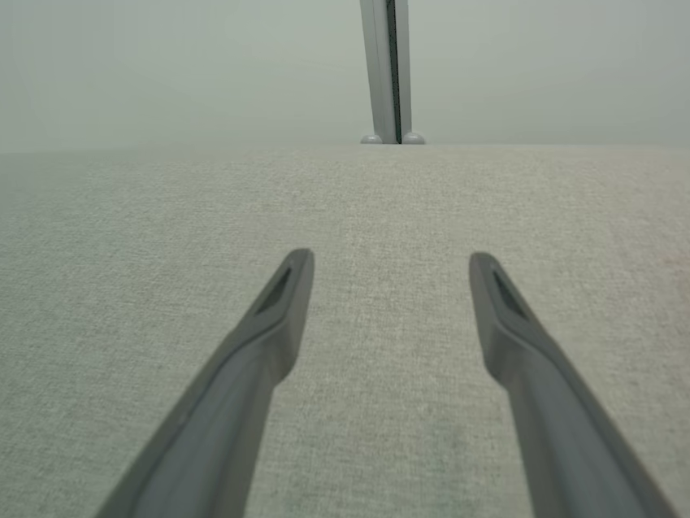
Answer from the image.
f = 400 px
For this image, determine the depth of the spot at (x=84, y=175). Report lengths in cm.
~39.2 cm
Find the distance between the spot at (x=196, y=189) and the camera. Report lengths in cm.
~33.7 cm
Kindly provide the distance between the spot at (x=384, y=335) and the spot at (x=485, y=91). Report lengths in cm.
~52.2 cm
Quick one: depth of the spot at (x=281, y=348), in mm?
~85 mm
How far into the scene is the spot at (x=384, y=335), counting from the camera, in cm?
~19.1 cm
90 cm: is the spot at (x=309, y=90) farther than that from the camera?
no
